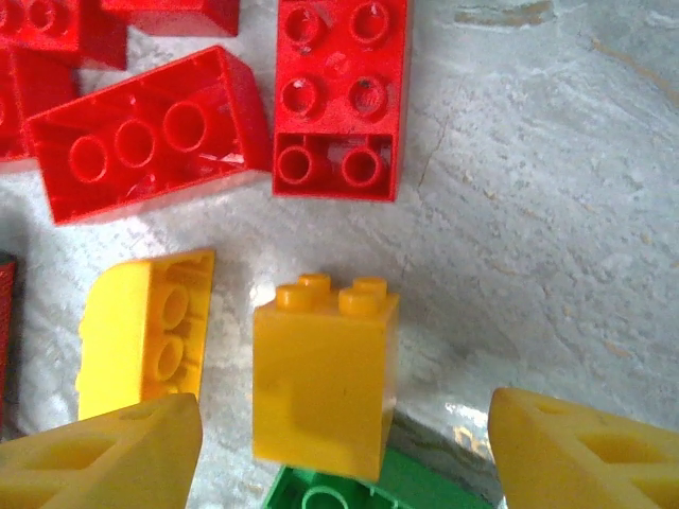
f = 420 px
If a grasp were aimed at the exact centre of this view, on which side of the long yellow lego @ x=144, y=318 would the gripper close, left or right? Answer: right
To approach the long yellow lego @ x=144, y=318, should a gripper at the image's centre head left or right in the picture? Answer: left
